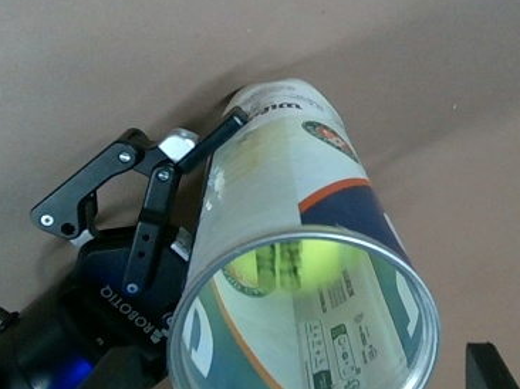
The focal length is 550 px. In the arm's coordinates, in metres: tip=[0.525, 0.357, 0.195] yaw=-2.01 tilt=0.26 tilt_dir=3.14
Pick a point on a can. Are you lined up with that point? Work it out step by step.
Can: at (304, 337)
Spot straight below the gripper: (294, 245)
Offset right in the image ≈ 0.002 m
Offset up in the image ≈ -0.020 m
Image right, in the arm's axes = (cos(yaw), sin(yaw)) = (cos(-2.01), sin(-2.01)) = (-0.425, -0.905)
Image up, in the arm's axes = (-sin(yaw), cos(yaw)) = (0.905, -0.425)
Move = offset right × image right + offset up × image up = 0.002 × (-0.425, -0.905) + (-0.020) × (0.905, -0.425) = (-0.019, 0.007) m
Target = tip + move = (0.525, 0.357) + (-0.019, 0.007) = (0.506, 0.364) m
Length of the move = √((-0.019)² + 0.007²) = 0.02025 m
Lined up (within 0.02 m)? 0.02025 ≥ 0.02, so no
